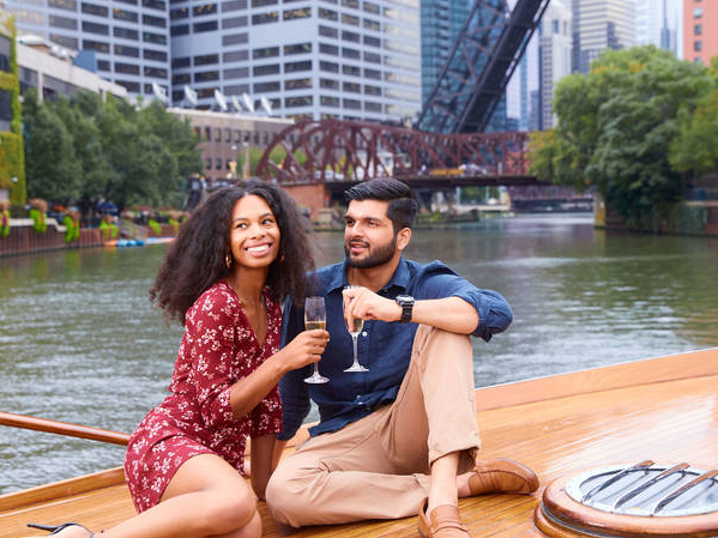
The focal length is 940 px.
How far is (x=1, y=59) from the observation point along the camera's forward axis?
118ft

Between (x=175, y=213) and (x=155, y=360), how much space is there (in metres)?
40.8

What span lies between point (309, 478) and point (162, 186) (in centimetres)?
4620

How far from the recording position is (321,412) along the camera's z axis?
3.27 meters

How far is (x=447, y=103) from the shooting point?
57233mm

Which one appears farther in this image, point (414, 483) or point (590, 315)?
point (590, 315)

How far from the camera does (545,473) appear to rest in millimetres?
3386

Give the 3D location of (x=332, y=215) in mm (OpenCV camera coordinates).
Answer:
(-1677, -3431, 59595)

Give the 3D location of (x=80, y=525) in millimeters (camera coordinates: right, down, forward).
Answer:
(-864, 797, 2912)

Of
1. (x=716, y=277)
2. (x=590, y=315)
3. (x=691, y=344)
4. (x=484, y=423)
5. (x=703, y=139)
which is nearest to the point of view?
(x=484, y=423)

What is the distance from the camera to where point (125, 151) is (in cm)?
4371

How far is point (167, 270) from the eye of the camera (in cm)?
300

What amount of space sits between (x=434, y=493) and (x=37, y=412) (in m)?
6.29

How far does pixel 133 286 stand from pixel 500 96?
38.5 m

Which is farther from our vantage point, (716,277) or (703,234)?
(703,234)

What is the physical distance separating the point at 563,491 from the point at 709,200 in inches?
1329

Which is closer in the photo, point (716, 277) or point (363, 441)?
point (363, 441)

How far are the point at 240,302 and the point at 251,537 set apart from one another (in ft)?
2.27

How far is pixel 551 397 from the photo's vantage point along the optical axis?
4.81 meters

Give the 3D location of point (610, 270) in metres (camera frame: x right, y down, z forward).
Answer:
(5.58, 0.03, 20.75)

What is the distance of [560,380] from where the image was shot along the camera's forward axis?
4.94 m

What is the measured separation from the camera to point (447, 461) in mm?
2707

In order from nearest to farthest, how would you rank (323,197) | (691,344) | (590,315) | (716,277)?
(691,344)
(590,315)
(716,277)
(323,197)
